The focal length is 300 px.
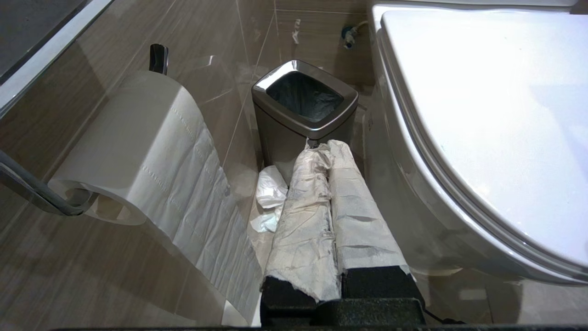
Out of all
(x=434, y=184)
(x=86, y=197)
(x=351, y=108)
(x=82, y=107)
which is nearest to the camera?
(x=86, y=197)

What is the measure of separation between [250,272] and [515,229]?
392mm

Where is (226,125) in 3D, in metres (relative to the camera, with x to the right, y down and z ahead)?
(-0.137, -0.086, 0.600)

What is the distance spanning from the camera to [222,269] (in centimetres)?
37.0

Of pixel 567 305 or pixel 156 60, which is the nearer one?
pixel 156 60

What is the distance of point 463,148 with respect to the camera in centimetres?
39.2

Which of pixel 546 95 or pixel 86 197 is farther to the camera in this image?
pixel 546 95

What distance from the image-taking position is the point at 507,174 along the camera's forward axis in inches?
14.56

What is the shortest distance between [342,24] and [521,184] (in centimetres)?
78.3

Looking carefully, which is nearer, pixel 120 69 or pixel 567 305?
pixel 120 69

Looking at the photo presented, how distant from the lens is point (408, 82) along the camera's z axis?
0.467 meters

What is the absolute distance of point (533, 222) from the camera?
1.100 feet

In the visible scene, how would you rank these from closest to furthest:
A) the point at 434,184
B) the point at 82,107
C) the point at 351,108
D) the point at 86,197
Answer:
the point at 86,197 → the point at 82,107 → the point at 434,184 → the point at 351,108

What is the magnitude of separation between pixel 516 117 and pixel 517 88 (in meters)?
0.065

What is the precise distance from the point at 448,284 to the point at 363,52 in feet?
2.498

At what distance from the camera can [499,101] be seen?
43.6 centimetres

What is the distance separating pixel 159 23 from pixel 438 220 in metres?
0.437

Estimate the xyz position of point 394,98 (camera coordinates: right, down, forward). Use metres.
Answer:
(0.166, -0.117, 0.499)

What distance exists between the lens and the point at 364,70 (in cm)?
108.6

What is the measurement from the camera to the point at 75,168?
187mm

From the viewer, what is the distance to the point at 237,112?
0.664 m

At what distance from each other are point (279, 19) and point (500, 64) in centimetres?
70.3

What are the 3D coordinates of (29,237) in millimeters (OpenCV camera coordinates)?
(-202, 53, 224)
